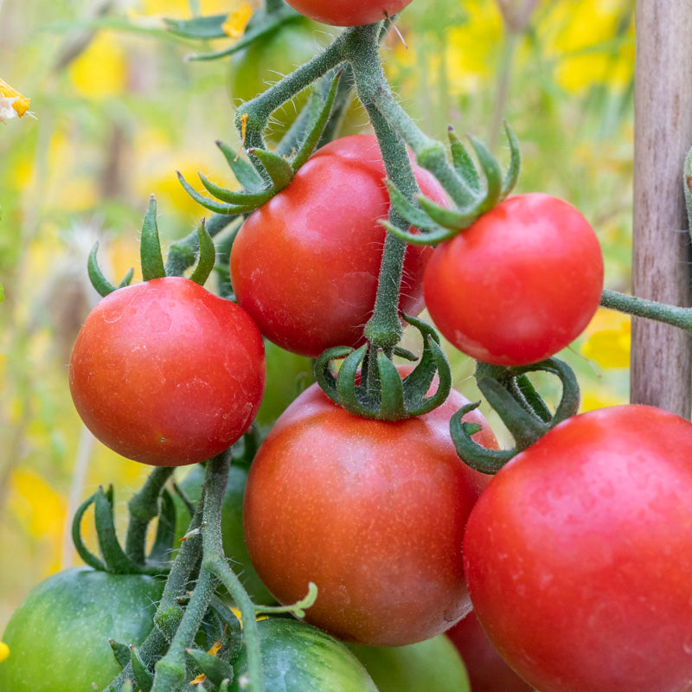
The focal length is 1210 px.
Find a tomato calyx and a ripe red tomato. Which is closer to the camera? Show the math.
Tomato calyx: pixel (460, 191), depth ≈ 26.5 cm
Ripe red tomato: pixel (362, 517), depth ≈ 29.3 cm
Depths: 26.5 < 29.3
Closer: tomato calyx
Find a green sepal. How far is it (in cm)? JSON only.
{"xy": [317, 125], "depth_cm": 30.2}
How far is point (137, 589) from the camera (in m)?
0.335
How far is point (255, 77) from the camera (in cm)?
40.3
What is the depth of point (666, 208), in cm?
32.4
